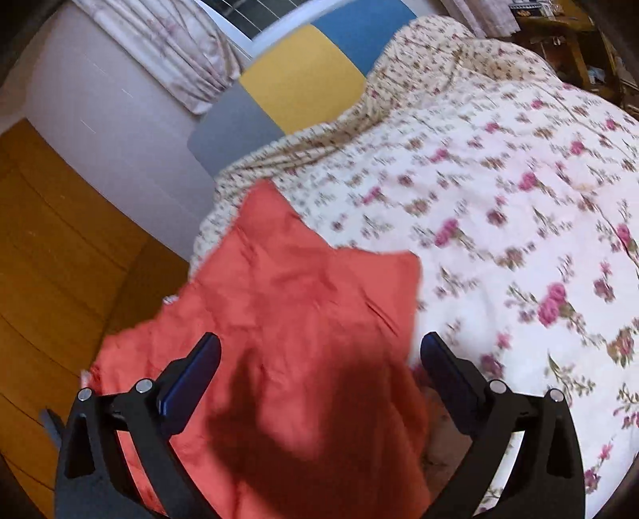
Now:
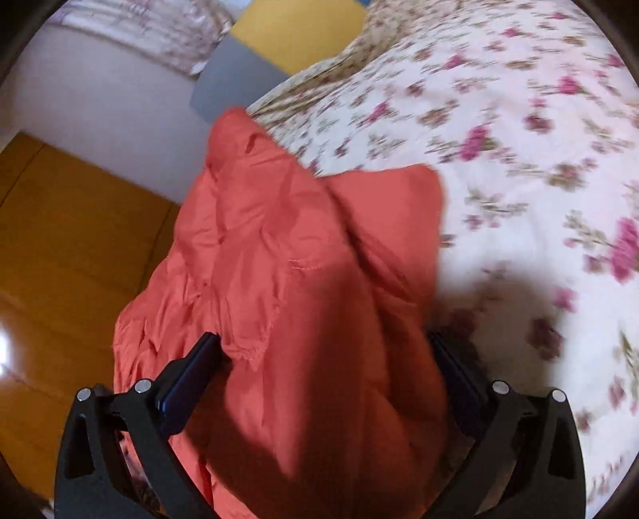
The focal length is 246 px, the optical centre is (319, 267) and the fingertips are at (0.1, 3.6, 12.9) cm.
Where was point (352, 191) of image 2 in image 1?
[356, 267]
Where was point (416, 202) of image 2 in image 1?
[404, 280]
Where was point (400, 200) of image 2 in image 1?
[394, 277]
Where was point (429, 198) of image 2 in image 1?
[412, 275]
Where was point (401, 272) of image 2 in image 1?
[392, 327]
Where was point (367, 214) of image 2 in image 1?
[368, 285]
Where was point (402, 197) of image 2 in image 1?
[395, 275]
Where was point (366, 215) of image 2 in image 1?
[368, 286]
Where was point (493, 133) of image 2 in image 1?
[462, 225]
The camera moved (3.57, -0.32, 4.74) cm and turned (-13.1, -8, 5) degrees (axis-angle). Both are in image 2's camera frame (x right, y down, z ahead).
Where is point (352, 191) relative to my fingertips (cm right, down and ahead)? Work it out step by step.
In image 1: (356, 267)
Lens distortion: small
With the camera's turn undone = (356, 267) rotated by (13.1, 8, -5) degrees = (391, 204)
Parallax in x = 391 - 352 = 39 px
Pixels from centre = 391 - 319 = 72 px
Depth = (focal length * move right - pixels from centre * move ahead) / parallax = (246 * 3.57 - 72 * 4.74) / 39 = (878.22 - 341.28) / 39 = 536.94 / 39 = 13.8 cm
Right of the camera = (x - centre x) * depth / focal length = (352 - 319) * 13.8 / 246 = 1.9 cm
Down from the camera = (y - centre y) * depth / focal length = (191 - 267) * 13.8 / 246 = -4.3 cm
Offset = (right, down, depth) - fingertips = (1.9, -4.3, 13.8) - (0.1, 3.6, 12.9) = (1.8, -7.9, 0.9) cm
Would the fingertips close on that exact spot? no
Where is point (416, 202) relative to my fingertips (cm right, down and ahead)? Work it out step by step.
In image 1: (404, 280)
Lens distortion: too large to triangulate
Depth ≈ 12.7 cm
Right of the camera ≈ 5.5 cm
Down from the camera ≈ -3.7 cm
Offset = (right, down, depth) - fingertips = (5.5, -3.7, 12.7) - (0.1, 3.6, 12.9) = (5.4, -7.3, -0.2) cm
Would the fingertips close on that exact spot? no
